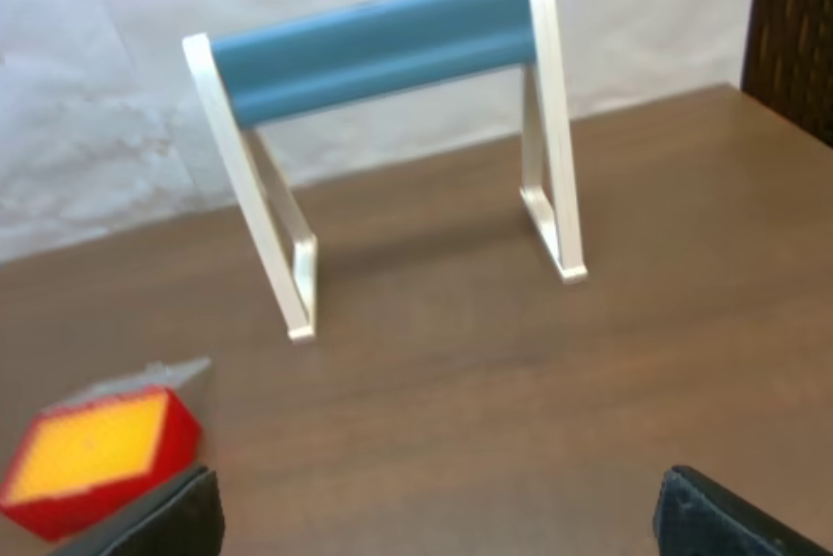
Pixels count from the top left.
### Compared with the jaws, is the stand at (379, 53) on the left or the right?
left

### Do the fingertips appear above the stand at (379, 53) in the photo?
no

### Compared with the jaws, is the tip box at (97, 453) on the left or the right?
left

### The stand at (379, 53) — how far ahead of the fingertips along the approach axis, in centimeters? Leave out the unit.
41.6

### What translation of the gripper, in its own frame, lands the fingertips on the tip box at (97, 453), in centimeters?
27.4 left / 23.9 down / 25.1 forward

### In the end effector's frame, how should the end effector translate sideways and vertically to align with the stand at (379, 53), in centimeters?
5.4 left / 3.8 up

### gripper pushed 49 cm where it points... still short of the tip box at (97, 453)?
no

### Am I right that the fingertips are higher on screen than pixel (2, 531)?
yes

